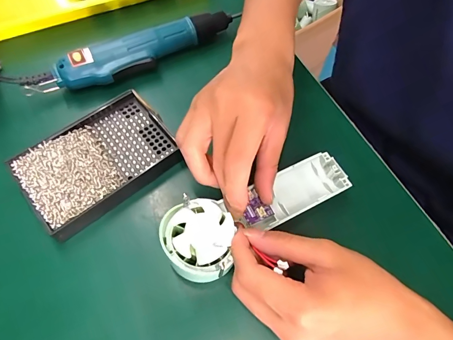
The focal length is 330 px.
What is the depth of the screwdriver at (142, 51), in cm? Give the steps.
Edge pixels: (21, 80), (240, 16)
Physical size across the view ≈ 26.0 cm
Size in the image = sqrt((240 - 21)^2 + (80 - 16)^2) = 228 px
Depth = focal length * physical size / size in the image = 330 * 26.0 / 228 = 37.6 cm
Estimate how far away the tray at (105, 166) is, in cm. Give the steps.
Edge pixels: (29, 204), (160, 117)
Physical size across the view ≈ 15.0 cm
Size in the image = sqrt((160 - 29)^2 + (204 - 117)^2) = 157 px
Depth = focal length * physical size / size in the image = 330 * 15.0 / 157 = 31.5 cm
